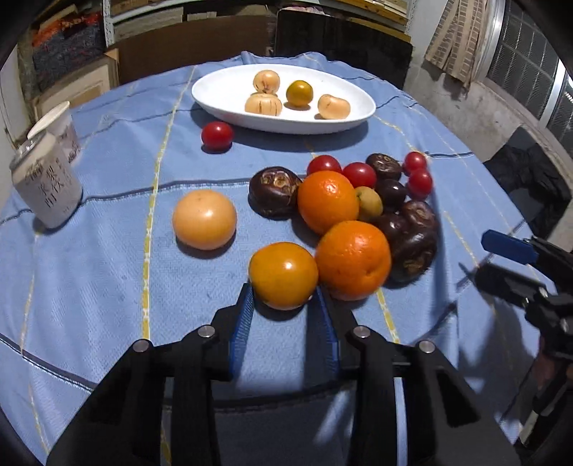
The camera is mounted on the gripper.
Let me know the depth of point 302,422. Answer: 9.1 centimeters
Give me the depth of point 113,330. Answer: 10.4 centimeters
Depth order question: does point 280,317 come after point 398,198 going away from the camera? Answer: no
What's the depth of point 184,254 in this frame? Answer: 14.1 centimeters
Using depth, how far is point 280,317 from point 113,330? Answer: 11.4 centimeters
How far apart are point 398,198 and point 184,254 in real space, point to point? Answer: 17.0 centimeters
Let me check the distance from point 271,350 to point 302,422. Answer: 4.9 centimeters
